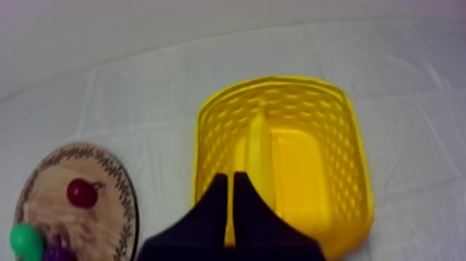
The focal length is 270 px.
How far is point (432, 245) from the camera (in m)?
0.285
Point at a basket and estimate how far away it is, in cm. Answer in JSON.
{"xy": [349, 153], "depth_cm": 30.0}
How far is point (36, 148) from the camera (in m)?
0.463
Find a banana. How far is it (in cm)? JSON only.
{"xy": [259, 147], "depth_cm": 35.9}
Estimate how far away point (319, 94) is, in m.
0.330
